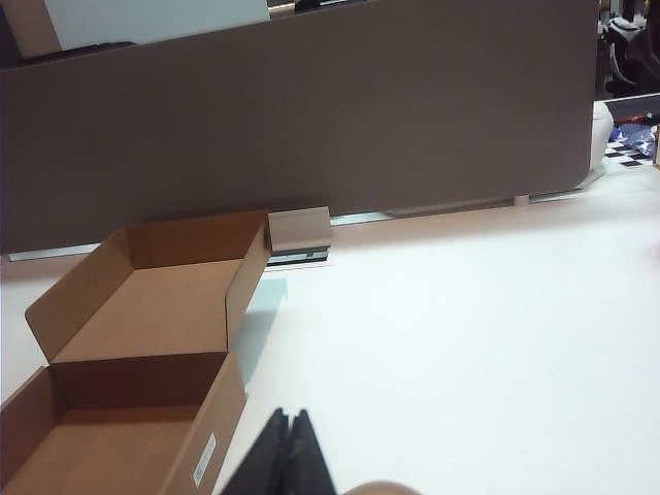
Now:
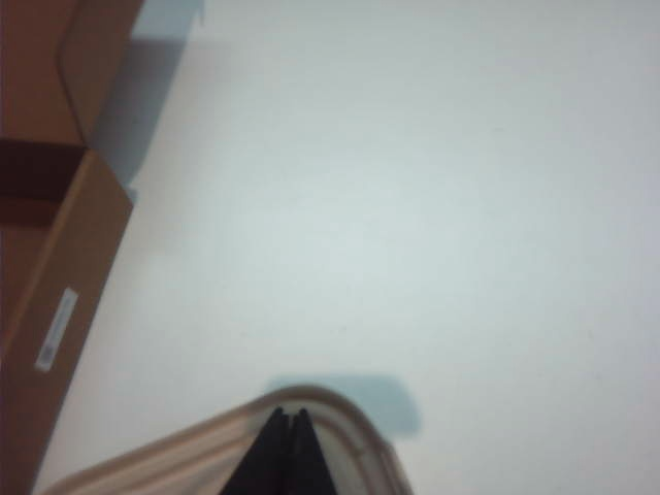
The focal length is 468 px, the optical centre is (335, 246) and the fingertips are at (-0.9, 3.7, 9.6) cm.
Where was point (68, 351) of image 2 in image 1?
[209, 476]
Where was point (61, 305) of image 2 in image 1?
[208, 444]
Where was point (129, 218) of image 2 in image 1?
[244, 407]
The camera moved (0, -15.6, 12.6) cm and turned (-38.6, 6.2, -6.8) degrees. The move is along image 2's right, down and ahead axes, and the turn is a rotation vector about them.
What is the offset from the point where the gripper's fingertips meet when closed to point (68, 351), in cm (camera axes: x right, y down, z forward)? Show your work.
Same point in image 1: (209, 476)
Lens distortion: small
Without the rotation = (209, 476) rotated by (38.6, -6.2, 6.8) degrees = (156, 126)
Parallax in y = 126 - 351 = -225 px
Pixels from centre = 126 - 246 = -120 px
Depth = (focal length * move down - pixels from centre * move ahead) / parallax = (468 * (-15.6) - (-120) * 12.6) / (-225) = (-7300.8 - (-1512)) / (-225) = -5788.8 / (-225) = 25.7 cm
Right of the camera = (x - centre x) * depth / focal length = (68 - 335) * 25.7 / 468 = -14.7 cm
Down from the camera = (y - centre y) * depth / focal length = (351 - 246) * 25.7 / 468 = 5.8 cm
From the fingertips = (right, down, depth) - fingertips = (-14.7, 5.8, 25.7) - (-0.9, 3.7, 9.6) = (-13.8, 2.1, 16.1) cm
Between the fingers? no
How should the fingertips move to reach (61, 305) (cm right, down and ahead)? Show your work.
Same point in image 1: (208, 444)
Lens distortion: small
Without the rotation = (208, 444) rotated by (38.6, -6.2, 6.8) degrees = (152, 96)
Parallax in y = 96 - 305 = -209 px
Pixels from centre = 96 - 246 = -150 px
Depth = (focal length * move down - pixels from centre * move ahead) / parallax = (468 * (-15.6) - (-150) * 12.6) / (-209) = (-7300.8 - (-1890)) / (-209) = -5410.8 / (-209) = 25.9 cm
Right of the camera = (x - centre x) * depth / focal length = (61 - 335) * 25.9 / 468 = -15.2 cm
Down from the camera = (y - centre y) * depth / focal length = (305 - 246) * 25.9 / 468 = 3.3 cm
From the fingertips = (right, down, depth) - fingertips = (-15.2, 3.3, 25.9) - (-0.9, 3.7, 9.6) = (-14.3, -0.4, 16.3) cm
Between the fingers? no
